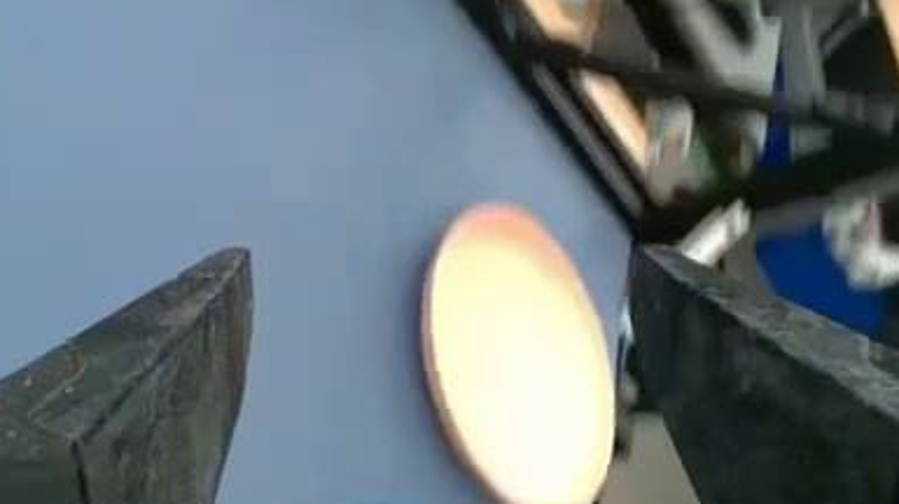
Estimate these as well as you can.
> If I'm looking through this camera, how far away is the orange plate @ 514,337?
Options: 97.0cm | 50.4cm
50.4cm
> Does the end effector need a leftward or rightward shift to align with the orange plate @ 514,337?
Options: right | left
right
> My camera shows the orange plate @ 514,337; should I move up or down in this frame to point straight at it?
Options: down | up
down
